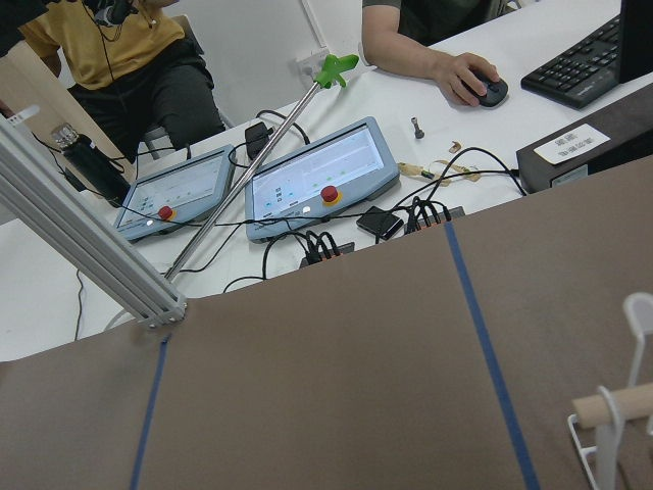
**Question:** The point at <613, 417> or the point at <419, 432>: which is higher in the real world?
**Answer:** The point at <613, 417>

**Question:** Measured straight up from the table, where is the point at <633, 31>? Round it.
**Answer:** About 10 cm

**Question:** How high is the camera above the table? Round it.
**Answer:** About 42 cm

